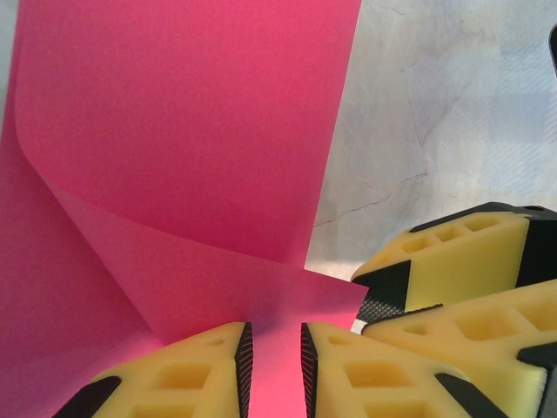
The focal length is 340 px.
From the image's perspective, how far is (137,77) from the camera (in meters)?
0.08

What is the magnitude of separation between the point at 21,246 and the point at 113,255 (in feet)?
0.06

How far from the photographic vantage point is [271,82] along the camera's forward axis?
10.9 cm

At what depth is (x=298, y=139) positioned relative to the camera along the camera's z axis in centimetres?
12.1

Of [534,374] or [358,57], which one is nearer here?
[534,374]

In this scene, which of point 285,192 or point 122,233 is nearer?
point 122,233

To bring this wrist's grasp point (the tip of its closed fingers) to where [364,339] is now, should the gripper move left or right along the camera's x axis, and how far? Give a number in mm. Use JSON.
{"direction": "right", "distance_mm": 20}

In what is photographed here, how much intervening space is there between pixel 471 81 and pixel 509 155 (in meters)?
0.10

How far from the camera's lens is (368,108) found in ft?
0.47

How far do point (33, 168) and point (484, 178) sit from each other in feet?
0.87

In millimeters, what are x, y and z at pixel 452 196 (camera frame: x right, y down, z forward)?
(112, -9, 212)

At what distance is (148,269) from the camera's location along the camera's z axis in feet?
0.26

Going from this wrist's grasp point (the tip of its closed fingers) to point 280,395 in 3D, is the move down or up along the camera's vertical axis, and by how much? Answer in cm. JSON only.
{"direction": "down", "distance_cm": 3.0}

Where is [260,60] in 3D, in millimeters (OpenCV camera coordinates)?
(-4, -46, 105)

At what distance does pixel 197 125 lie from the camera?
9.6cm

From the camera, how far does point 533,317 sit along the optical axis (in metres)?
0.08

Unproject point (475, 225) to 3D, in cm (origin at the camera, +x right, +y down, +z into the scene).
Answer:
(7.4, 0.6, 12.4)

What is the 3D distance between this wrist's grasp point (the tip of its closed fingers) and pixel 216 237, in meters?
0.04

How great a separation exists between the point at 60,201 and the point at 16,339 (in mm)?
33

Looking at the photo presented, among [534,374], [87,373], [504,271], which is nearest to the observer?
[534,374]

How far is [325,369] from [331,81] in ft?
0.33

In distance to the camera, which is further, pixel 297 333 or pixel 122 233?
pixel 297 333

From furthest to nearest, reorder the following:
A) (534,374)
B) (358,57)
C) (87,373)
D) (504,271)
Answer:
(358,57)
(504,271)
(87,373)
(534,374)

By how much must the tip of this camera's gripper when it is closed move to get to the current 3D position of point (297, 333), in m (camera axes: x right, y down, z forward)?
(0.007, 0.003, 0.013)

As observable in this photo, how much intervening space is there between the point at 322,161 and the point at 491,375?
8.6 centimetres

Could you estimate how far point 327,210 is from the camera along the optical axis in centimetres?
13.8

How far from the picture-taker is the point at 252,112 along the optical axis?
0.350ft
